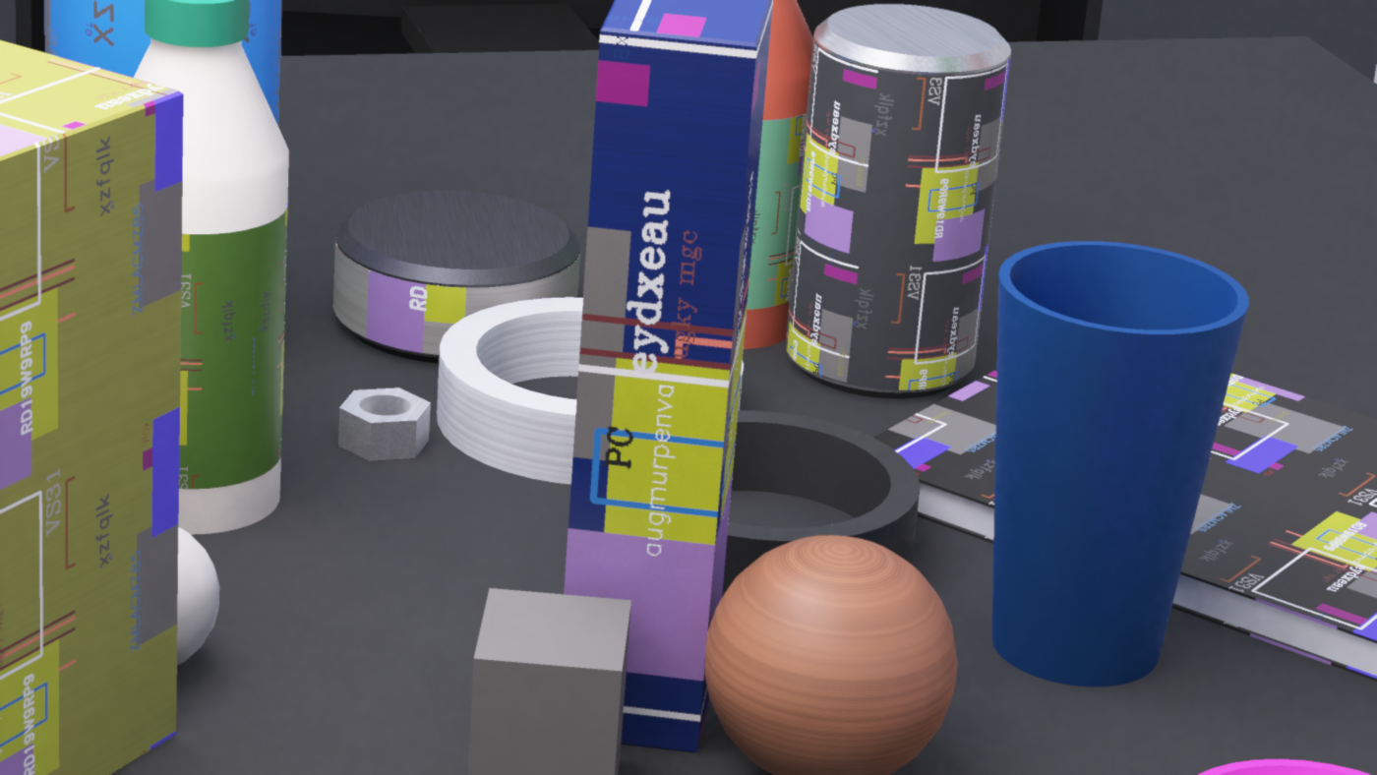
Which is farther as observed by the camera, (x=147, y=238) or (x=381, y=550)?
(x=381, y=550)

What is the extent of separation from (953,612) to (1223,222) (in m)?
0.382

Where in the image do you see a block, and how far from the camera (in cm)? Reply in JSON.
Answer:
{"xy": [549, 685], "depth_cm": 82.2}

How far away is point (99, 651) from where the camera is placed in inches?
32.64

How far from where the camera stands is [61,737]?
0.825m

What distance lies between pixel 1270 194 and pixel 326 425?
460mm

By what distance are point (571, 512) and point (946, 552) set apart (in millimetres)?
187

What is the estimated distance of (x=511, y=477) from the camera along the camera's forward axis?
1.034 metres

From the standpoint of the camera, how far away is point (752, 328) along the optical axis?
1143 mm

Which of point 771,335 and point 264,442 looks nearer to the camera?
point 264,442

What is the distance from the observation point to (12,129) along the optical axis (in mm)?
763

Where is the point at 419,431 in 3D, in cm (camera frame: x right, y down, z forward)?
(-8.6, 1.4, 104.1)

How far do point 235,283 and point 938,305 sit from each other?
0.858 feet

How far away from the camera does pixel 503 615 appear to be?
84.2 cm

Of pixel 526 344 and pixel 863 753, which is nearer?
pixel 863 753

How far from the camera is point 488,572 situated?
97.1 cm

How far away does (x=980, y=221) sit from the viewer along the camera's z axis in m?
1.099

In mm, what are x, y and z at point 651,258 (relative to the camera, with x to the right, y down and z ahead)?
(-9, -33, 827)
